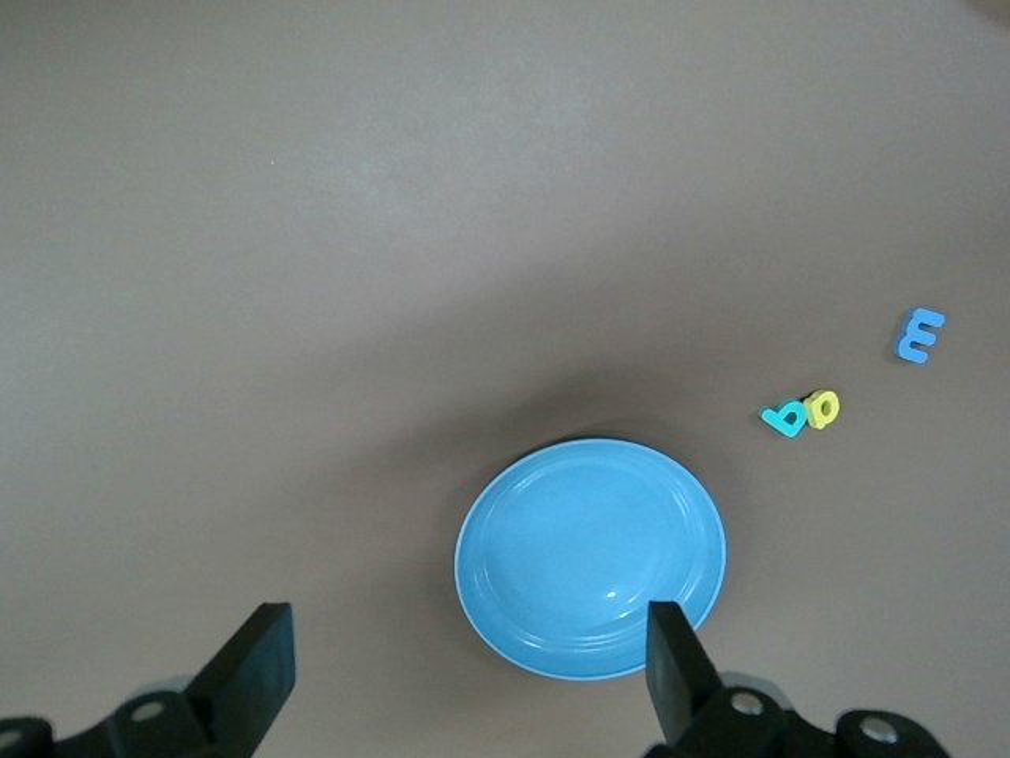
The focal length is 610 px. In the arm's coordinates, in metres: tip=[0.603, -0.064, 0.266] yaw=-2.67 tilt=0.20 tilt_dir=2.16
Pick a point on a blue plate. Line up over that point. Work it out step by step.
Blue plate: at (591, 529)
Where the gripper would land: (485, 365)
Error right in the picture ~ 0.074 m
Error up in the picture ~ -0.128 m
Picture right, in the arm's axes = (cos(yaw), sin(yaw)) = (cos(-2.67), sin(-2.67)) = (-0.891, -0.454)
Picture up, in the arm's axes = (-sin(yaw), cos(yaw)) = (0.454, -0.891)
Move = error right * picture right + error up * picture up = 0.074 * (-0.891, -0.454) + (-0.128) * (0.454, -0.891) = (-0.124, 0.080) m
Target = tip + move = (0.603, -0.064) + (-0.124, 0.080) = (0.479, 0.016) m
Length of the move = sqrt((-0.124)**2 + 0.080**2) = 0.148 m
Lined up to begin with (within 0.02 m)? 0.148 >= 0.02, so no
